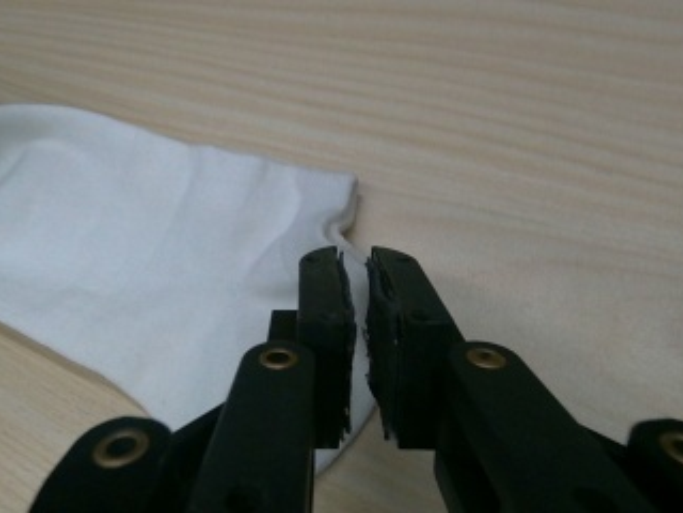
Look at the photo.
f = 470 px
what is distance of the sock at column 126, row 246 to the camera
[cm] Return JSON. Answer: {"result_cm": 14.5}
what is distance of pixel column 37, row 443 to the camera
[cm] Return JSON. Answer: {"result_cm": 12.6}
what is distance of pixel column 97, row 257 to the camera
[cm] Return JSON. Answer: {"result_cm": 14.6}
what is distance of pixel column 169, row 33 to the camera
[cm] Return JSON. Answer: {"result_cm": 19.7}
what is distance of pixel column 193, row 163 to the camera
[cm] Return JSON. Answer: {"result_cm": 15.6}
